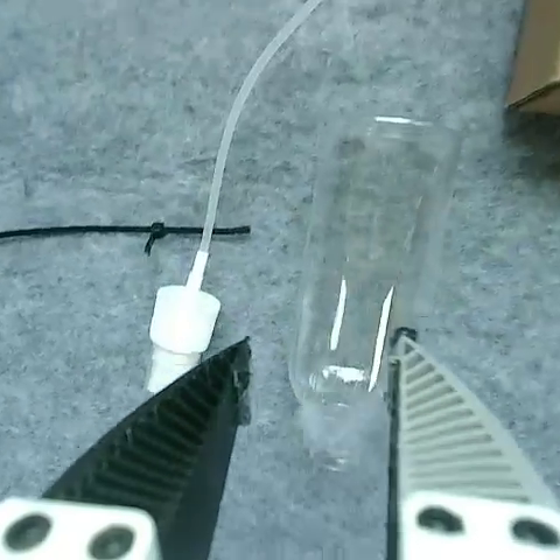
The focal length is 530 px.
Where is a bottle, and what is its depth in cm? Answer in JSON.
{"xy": [380, 193], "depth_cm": 18.5}
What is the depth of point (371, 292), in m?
0.191
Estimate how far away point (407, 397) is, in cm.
10.9
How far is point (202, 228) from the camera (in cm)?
19.5
